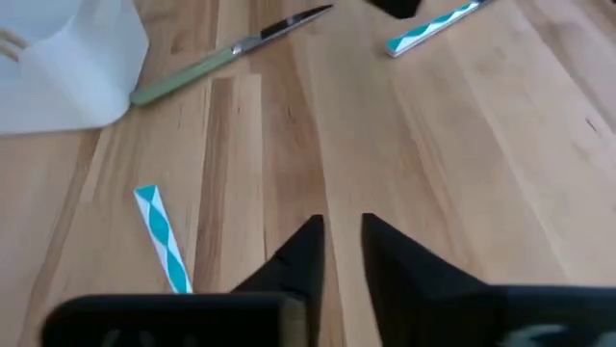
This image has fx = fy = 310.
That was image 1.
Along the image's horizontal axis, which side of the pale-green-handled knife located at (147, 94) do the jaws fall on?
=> right
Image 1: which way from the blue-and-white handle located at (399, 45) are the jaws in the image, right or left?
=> left
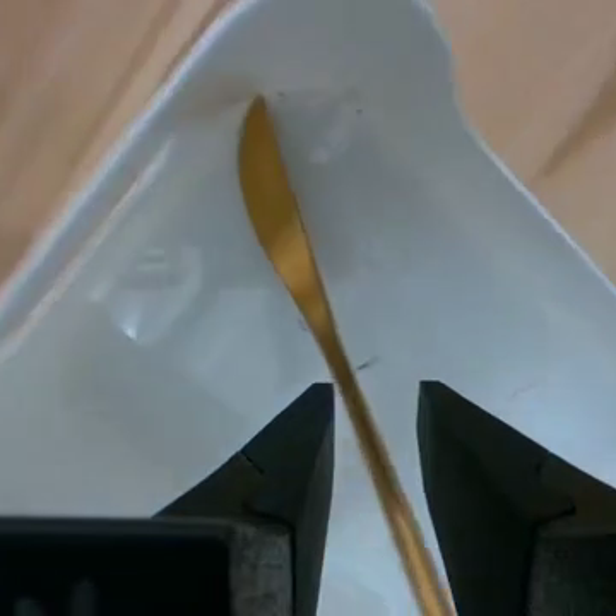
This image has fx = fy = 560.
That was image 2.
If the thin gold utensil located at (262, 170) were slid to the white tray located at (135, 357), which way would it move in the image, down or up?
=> down
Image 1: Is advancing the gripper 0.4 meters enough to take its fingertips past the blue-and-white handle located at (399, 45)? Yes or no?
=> yes
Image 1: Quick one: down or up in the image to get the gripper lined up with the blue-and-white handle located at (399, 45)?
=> up
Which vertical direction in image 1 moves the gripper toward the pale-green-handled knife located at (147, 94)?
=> up
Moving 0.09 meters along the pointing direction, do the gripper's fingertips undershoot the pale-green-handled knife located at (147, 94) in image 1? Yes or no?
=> yes
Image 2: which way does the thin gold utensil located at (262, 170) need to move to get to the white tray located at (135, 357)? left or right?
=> left
